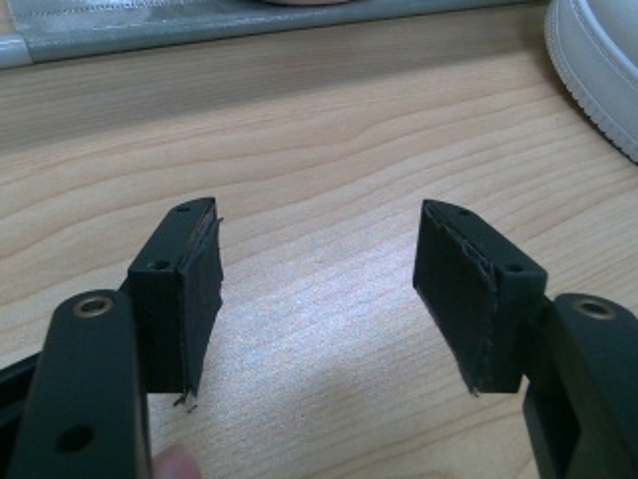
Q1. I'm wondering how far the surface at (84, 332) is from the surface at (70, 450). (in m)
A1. Close to 0.021 metres.

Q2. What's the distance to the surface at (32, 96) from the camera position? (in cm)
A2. About 15.7 centimetres.

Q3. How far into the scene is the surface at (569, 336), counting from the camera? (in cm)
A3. The depth is 6.8 centimetres.

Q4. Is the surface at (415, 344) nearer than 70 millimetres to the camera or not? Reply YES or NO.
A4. NO

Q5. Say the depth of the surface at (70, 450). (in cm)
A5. Somewhere near 4.9 centimetres.

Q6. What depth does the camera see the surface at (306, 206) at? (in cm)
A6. Roughly 16.1 centimetres.

